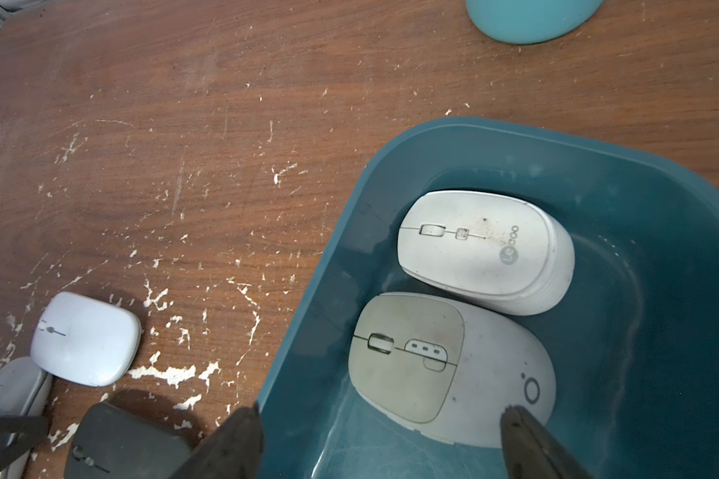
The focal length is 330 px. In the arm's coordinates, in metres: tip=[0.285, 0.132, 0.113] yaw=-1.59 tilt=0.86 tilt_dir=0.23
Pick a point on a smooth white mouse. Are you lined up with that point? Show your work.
Smooth white mouse: pixel (446, 363)
Where the gripper would land if it went straight down: (415, 409)
Error right in the image ≈ 0.017 m
Error up in the image ≈ 0.019 m
Image right, in the arm's axes = (cos(yaw), sin(yaw)) = (cos(-1.59), sin(-1.59)) = (-0.019, -1.000)
Image up, in the arm's axes = (-sin(yaw), cos(yaw)) = (1.000, -0.019)
Move = error right × image right + error up × image up = 0.017 × (-0.019, -1.000) + 0.019 × (1.000, -0.019) = (0.019, -0.017) m
Target = tip + move = (0.285, 0.132) + (0.019, -0.017) = (0.304, 0.115) m
Distance to move = √(0.019² + (-0.017)²) = 0.025 m
Lined up (within 0.02 m)? 0.025 ≥ 0.02, so no
